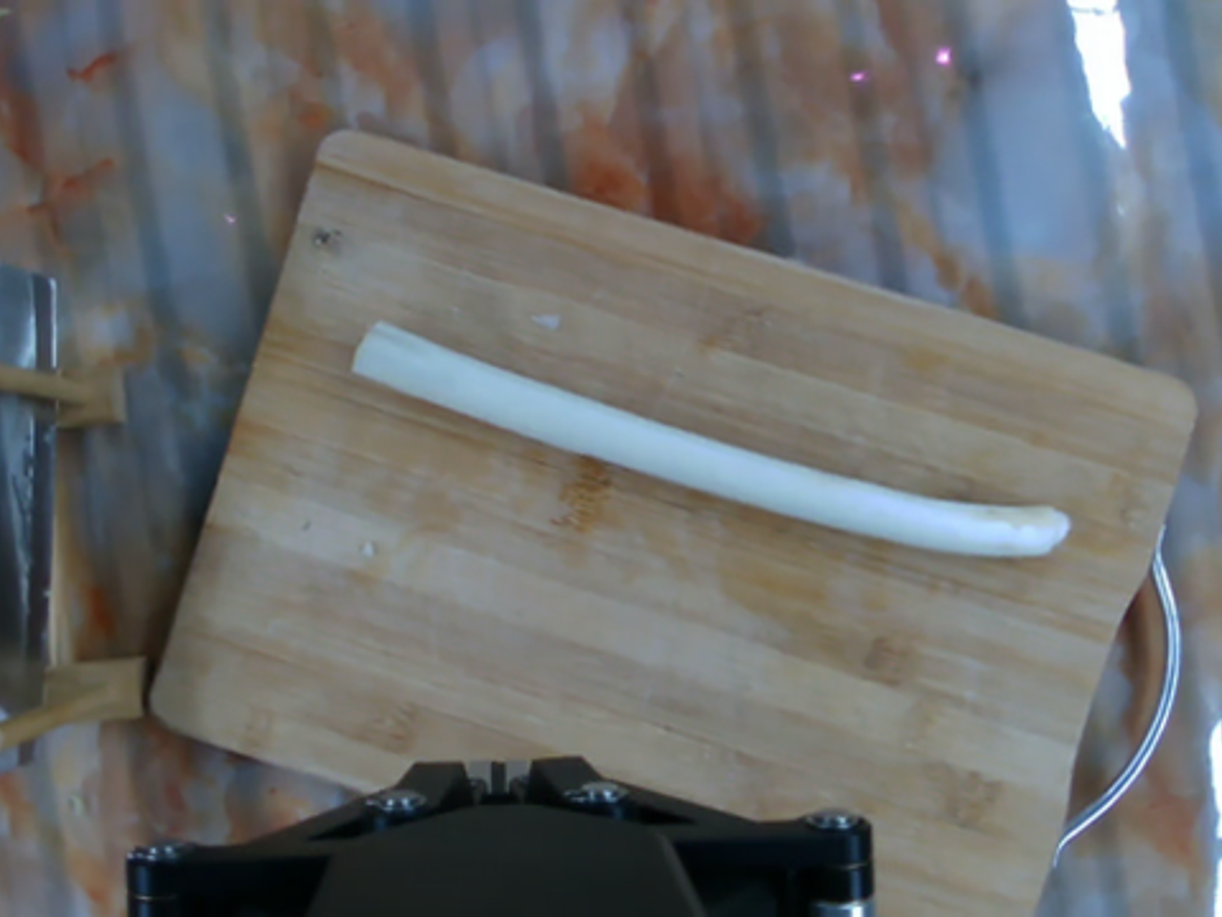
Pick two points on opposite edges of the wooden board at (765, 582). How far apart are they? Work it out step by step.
Real size ≈ 33.2 cm
Endpoints: (238, 424), (1097, 682)
Apparent size = √((1097 − 238)² + (682 − 424)²) = 897 px
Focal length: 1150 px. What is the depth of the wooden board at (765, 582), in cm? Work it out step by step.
Depth = focal length × real size ÷ apparent size = 1150 × 33.2 ÷ 897 = 42.6 cm
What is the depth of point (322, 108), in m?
0.451
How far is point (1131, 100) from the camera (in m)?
0.439
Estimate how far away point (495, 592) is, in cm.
43.2
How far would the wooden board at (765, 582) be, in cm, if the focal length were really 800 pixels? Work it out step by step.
Depth = focal length × real size ÷ apparent size = 800 × 33.2 ÷ 897 = 29.6 cm
